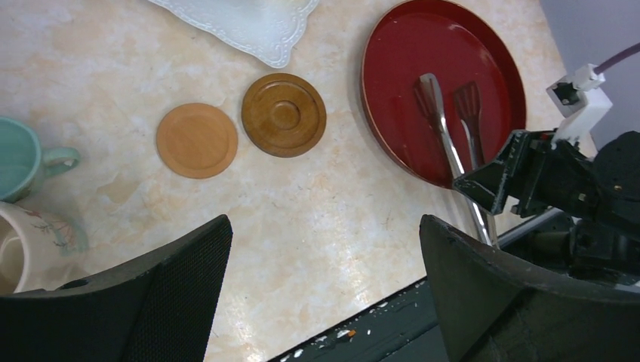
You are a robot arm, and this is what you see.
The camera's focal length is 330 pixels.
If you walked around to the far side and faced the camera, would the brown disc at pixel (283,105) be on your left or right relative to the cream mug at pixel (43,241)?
left
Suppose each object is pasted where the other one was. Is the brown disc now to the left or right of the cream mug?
left
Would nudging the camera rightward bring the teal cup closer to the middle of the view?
no
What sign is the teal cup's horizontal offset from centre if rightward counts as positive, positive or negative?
negative
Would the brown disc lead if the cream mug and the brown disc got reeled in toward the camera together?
no
